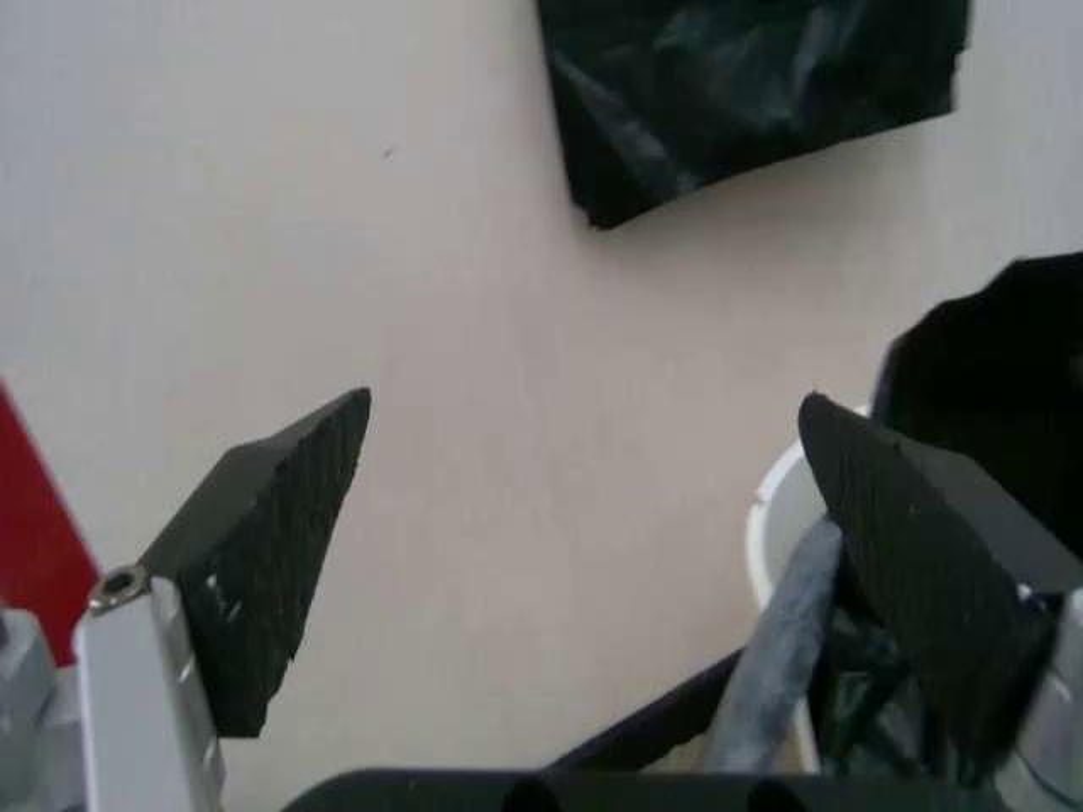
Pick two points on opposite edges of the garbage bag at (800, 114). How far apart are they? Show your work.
Actual span ~ 29.3 cm
Edges: (557, 114), (941, 114)
Span in pixels = 941 - 557 = 384 px
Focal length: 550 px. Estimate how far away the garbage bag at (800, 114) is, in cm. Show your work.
Distance from the camera = focal length * actual span / span in pixels = 550 * 29.3 / 384 = 42.0 cm
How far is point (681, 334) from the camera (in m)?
0.47
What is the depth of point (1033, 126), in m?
0.51
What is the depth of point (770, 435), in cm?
52.1
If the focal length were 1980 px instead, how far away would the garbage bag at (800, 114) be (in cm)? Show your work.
Distance from the camera = focal length * actual span / span in pixels = 1980 * 29.3 / 384 = 151.1 cm
